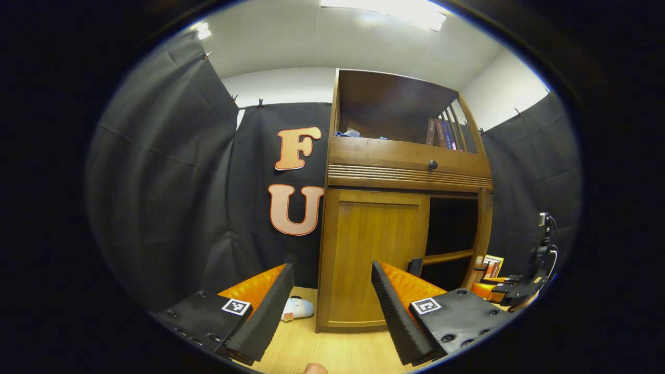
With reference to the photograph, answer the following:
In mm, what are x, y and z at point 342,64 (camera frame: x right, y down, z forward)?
(141, -2101, 1798)

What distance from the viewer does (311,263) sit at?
83.2cm

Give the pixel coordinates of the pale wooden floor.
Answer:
[332, 348]

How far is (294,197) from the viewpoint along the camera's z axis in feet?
2.836

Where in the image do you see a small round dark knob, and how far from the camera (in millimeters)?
(433, 165), 373 millimeters

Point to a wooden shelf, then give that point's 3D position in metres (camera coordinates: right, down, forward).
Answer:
[449,256], at (0.369, 0.240, 0.387)

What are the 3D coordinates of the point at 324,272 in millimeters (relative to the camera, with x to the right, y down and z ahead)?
(-19, 235, 366)

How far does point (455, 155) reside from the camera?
1.276 ft

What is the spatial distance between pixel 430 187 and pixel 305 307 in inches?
25.18

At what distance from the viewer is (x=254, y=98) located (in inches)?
49.14

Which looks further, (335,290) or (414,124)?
(414,124)

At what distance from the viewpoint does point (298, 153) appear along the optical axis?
0.923 meters

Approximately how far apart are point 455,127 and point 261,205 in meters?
1.157

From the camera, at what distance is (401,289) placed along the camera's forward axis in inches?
3.49

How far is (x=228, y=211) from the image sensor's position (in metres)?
0.834

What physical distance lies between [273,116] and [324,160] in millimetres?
565

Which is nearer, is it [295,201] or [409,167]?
[409,167]

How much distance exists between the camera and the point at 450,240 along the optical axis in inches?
20.32

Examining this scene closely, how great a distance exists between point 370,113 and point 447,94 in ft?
1.618

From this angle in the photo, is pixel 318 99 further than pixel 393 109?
Yes
